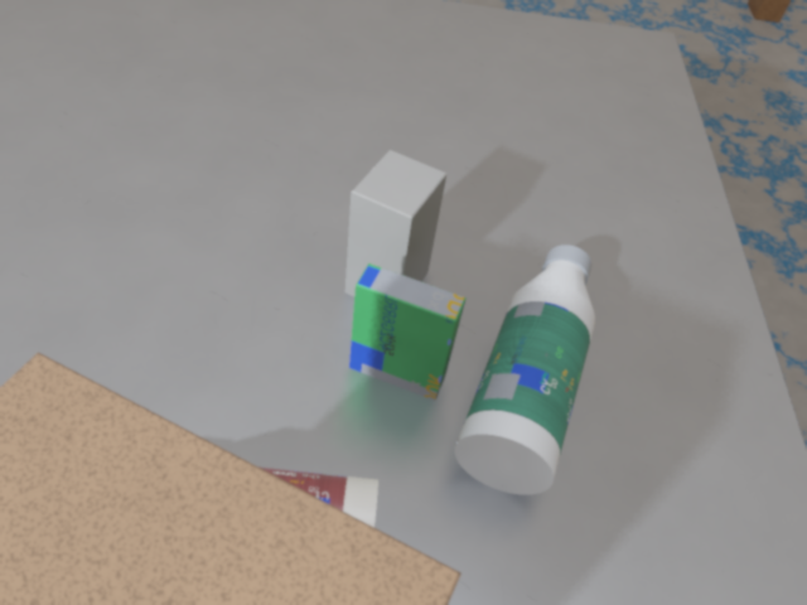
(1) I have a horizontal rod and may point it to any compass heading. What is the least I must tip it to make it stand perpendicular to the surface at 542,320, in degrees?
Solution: 78
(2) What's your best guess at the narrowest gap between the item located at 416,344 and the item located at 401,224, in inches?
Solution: 1.2
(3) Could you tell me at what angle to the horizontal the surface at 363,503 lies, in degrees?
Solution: 3
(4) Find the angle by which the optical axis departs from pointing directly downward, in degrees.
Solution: 40
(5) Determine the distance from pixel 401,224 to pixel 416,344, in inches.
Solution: 2.7
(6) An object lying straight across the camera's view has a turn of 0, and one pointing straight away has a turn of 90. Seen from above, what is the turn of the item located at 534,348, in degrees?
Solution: 69
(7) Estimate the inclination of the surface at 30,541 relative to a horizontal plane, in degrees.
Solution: 0
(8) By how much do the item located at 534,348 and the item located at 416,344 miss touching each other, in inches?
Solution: 0.8
